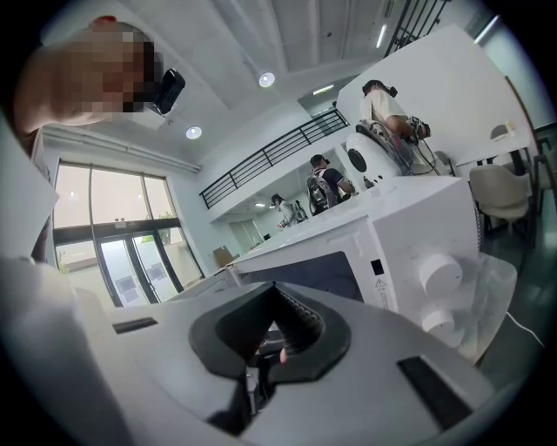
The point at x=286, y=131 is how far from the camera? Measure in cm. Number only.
352

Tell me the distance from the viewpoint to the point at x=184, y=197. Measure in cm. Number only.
377

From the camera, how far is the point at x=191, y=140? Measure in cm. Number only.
372

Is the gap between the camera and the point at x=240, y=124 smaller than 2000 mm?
no

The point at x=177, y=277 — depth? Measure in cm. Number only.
277

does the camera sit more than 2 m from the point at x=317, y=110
yes

